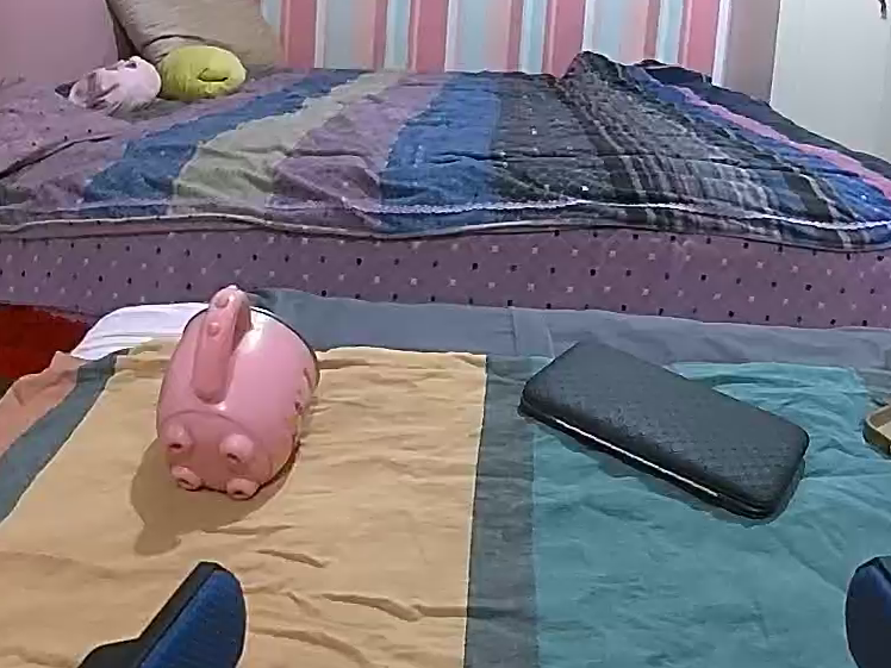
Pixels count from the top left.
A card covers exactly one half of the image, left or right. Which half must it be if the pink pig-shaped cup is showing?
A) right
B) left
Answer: A) right
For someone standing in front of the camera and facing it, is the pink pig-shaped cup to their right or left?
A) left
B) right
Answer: B) right
